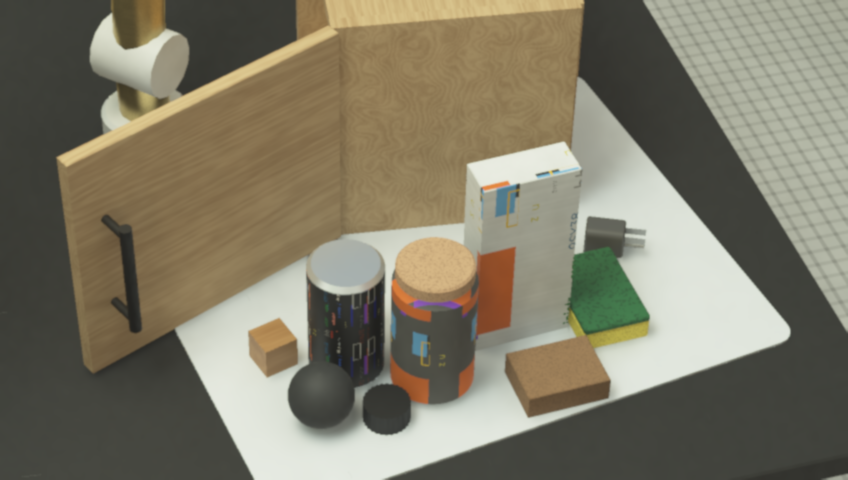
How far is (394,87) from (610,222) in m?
0.243

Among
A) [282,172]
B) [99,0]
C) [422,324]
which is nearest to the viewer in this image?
[422,324]

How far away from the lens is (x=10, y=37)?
213.1cm

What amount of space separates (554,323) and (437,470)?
0.631ft

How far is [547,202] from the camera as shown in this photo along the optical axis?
5.637 ft

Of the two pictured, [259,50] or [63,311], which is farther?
[259,50]

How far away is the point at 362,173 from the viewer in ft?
6.134

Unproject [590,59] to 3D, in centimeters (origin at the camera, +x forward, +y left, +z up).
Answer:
(212.3, -17.1, 18.6)

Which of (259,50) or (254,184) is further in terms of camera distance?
(259,50)

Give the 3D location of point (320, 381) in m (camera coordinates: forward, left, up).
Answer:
(1.704, 0.085, -0.117)

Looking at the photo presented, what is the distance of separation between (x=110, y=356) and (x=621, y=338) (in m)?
0.446

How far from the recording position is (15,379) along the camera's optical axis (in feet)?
5.833

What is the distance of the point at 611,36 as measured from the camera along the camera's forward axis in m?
2.153

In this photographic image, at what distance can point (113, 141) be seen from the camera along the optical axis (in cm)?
164.0

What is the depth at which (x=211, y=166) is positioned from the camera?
1734mm

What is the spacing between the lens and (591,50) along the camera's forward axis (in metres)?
2.134

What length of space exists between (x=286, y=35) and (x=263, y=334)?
470mm

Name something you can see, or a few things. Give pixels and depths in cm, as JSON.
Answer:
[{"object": "box", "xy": [522, 241], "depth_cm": 173.8}]
